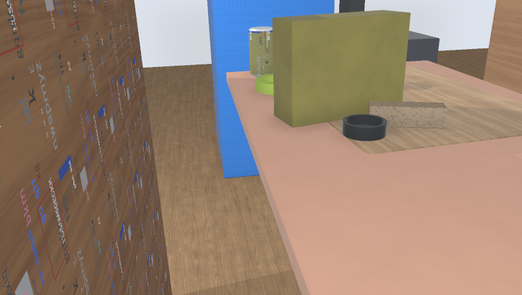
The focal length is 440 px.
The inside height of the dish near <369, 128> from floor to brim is 0.7 inches.
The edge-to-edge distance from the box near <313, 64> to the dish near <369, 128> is 1.7 inches.
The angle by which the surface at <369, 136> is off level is 89 deg.
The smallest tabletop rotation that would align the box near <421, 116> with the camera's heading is 78 deg.
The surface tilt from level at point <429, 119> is 90 deg.
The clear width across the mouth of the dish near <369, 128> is 2.4 inches.
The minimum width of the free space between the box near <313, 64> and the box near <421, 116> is 0.9 inches.
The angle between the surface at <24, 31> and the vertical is 0 deg.
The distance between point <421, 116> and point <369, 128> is 4.5 inches.
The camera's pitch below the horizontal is 22 deg.
